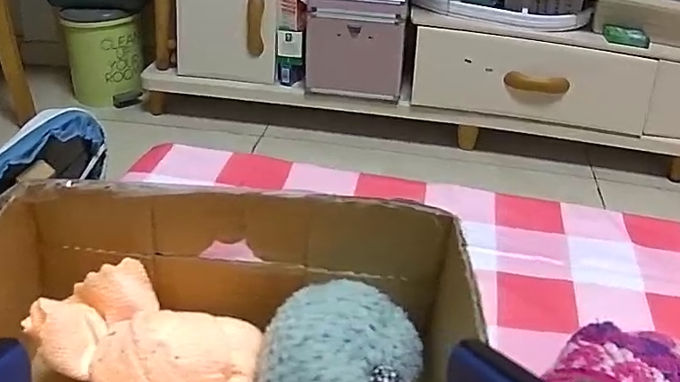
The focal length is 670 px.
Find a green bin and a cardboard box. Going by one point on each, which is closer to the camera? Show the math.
Green bin: pixel (103, 56), depth ~ 155.6 cm
Cardboard box: pixel (246, 208), depth ~ 30.2 cm
Compare the depths: 30.2 < 155.6
Closer: cardboard box
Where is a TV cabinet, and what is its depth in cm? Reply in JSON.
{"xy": [513, 83], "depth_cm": 127.4}
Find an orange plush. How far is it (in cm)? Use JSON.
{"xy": [156, 369], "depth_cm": 26.1}
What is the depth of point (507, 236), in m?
0.43
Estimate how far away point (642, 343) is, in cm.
26.1
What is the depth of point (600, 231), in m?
0.43
